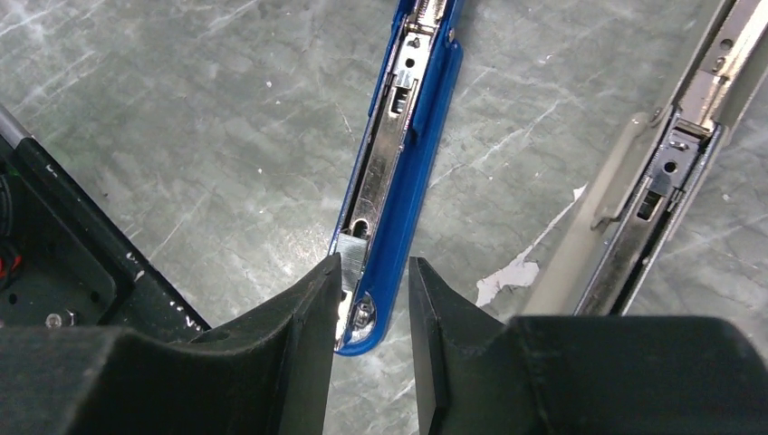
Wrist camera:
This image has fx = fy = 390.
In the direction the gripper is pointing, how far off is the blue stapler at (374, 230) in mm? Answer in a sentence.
Depth-wise, along the approach, the blue stapler at (374, 230) lies in front of the fingers by 17 millimeters.
